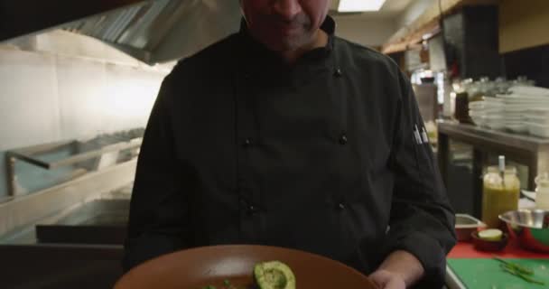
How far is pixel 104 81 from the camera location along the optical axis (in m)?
2.95

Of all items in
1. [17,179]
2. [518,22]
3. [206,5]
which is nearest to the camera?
[17,179]

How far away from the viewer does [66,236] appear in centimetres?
196

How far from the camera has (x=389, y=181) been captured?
1.25 meters

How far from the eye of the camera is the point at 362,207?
3.87ft

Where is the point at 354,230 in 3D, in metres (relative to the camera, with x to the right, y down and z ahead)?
(0.19, 0.20, 1.16)

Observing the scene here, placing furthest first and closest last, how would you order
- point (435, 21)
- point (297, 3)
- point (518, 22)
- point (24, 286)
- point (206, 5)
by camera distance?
1. point (435, 21)
2. point (518, 22)
3. point (206, 5)
4. point (24, 286)
5. point (297, 3)

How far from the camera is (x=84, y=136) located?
2.66m

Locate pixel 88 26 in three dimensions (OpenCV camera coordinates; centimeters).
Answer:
(-95, -60, 252)

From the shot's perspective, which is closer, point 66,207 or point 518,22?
point 66,207

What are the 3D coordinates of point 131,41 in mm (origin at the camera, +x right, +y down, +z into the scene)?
(-861, -622, 2969)

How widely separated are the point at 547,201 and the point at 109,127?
2.42 meters

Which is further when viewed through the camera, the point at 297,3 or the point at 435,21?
the point at 435,21

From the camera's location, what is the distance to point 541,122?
2.81 meters

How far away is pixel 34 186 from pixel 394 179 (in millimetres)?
1650

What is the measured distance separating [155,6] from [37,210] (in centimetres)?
128

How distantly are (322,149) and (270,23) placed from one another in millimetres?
321

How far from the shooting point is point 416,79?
12.1 metres

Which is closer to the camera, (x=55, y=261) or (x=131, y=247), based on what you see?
(x=131, y=247)

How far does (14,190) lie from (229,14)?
4.75ft

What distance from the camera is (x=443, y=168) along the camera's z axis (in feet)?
15.9

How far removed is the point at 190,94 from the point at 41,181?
1353 millimetres

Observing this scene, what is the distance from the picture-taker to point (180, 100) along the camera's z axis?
1.20m
